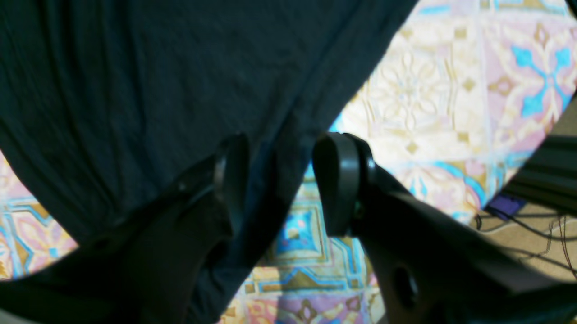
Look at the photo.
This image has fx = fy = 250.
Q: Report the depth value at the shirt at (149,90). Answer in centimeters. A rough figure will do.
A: 16 cm.
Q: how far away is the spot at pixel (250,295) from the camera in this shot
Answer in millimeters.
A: 180 mm.
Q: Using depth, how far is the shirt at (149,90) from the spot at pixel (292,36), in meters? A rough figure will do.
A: 0.10 m.
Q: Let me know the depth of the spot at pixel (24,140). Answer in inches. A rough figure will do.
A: 7 in.
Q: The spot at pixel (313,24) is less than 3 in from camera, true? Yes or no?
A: No.
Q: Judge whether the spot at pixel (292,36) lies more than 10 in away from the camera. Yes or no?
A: No.
